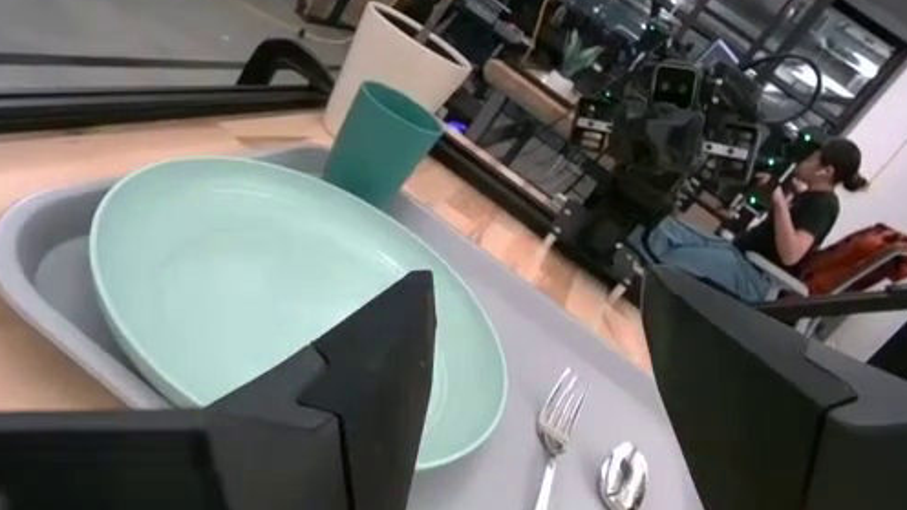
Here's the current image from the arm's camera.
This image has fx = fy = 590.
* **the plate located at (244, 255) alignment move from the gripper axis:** 16.4 cm to the left / 11.2 cm down.
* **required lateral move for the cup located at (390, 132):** Left.
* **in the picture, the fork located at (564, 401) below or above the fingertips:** Below.
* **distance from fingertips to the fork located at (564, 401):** 38.3 cm.
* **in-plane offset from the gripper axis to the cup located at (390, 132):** 8.4 cm to the left / 6.0 cm down.
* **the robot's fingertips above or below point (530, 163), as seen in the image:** Below.
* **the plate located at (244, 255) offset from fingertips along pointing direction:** 24.5 cm.
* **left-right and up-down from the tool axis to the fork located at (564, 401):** 5.2 cm to the right / 25.5 cm down.
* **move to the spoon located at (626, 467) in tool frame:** 9.0 cm to the right / 27.0 cm down / 22.9 cm forward.
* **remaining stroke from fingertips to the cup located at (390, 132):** 35.8 cm.
